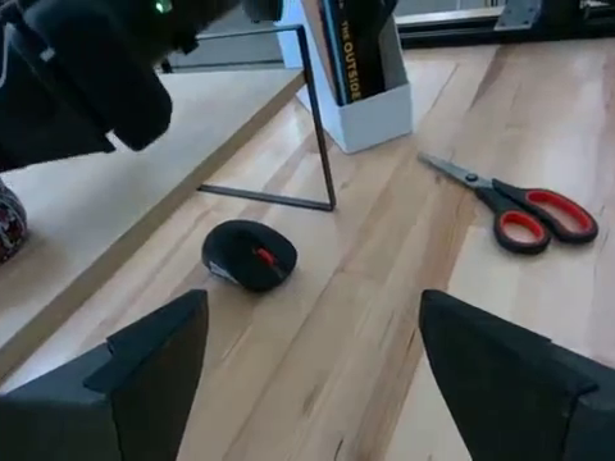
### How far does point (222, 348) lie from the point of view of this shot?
~13.0 in

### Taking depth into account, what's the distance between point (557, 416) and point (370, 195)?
~15.2 in

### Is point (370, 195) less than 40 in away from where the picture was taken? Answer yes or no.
Yes

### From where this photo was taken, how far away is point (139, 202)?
~9.5 in

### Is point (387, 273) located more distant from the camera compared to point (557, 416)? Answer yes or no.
Yes

